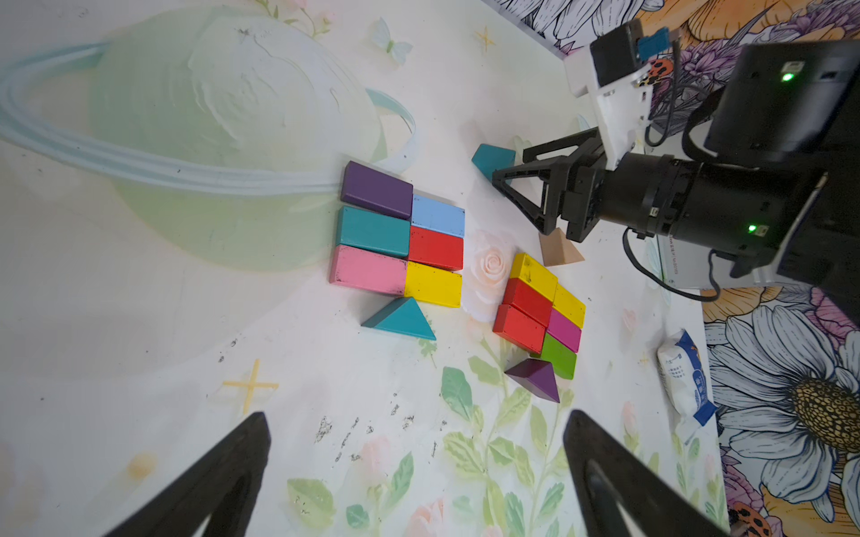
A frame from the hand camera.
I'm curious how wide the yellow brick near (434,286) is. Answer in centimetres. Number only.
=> 2.9
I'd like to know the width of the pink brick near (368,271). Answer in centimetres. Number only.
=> 2.9
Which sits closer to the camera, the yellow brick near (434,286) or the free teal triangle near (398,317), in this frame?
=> free teal triangle
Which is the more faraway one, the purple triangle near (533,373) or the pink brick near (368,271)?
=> purple triangle
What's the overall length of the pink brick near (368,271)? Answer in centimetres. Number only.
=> 6.1
